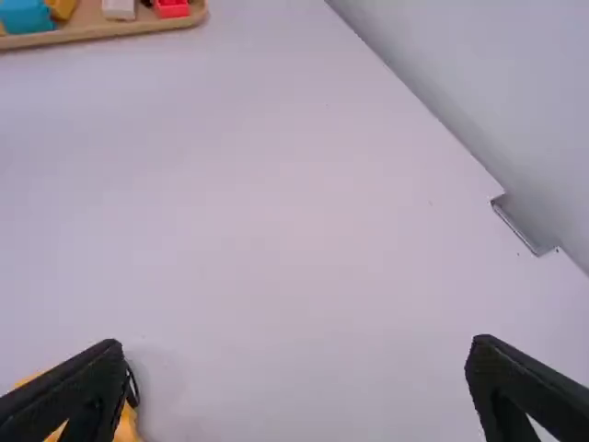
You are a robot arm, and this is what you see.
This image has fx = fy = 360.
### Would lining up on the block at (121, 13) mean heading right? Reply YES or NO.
NO

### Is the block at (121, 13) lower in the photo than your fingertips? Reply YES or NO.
NO.

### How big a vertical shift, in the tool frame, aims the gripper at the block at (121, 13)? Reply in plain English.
To line the gripper up with the block at (121, 13) in its own frame, it must move 11.0 centimeters up.

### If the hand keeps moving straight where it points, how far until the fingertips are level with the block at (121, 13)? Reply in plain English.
Looking down the gripper's axis, the fingertips are behind the block at (121, 13) by 37.8 centimeters.

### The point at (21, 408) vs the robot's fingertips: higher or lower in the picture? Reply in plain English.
The point at (21, 408) is lower in the picture.

